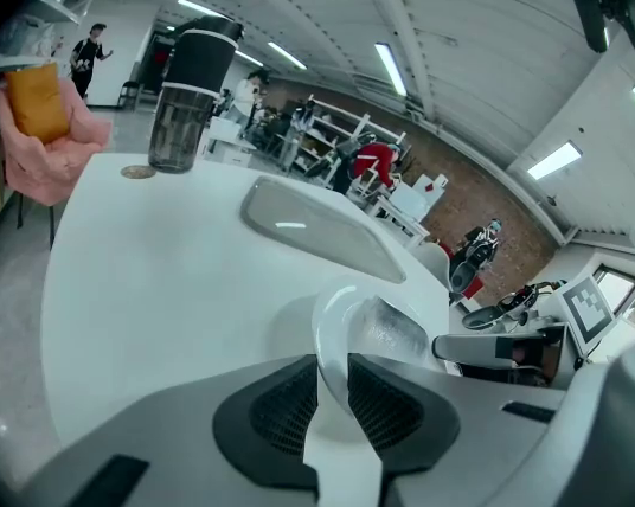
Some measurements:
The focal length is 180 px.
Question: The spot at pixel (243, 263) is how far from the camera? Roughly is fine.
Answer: Depth: 19 cm.

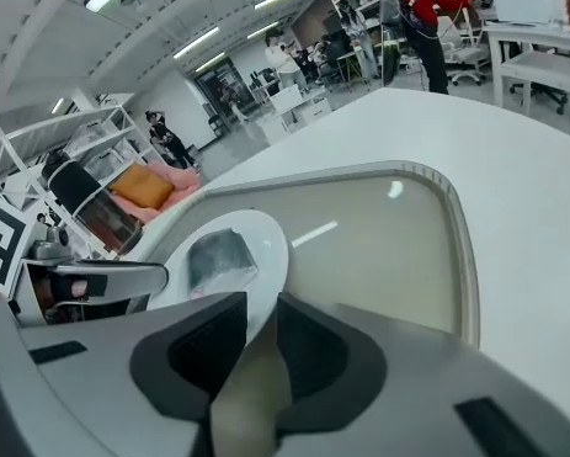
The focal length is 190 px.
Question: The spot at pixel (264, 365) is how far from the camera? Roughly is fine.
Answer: Depth: 10 cm.

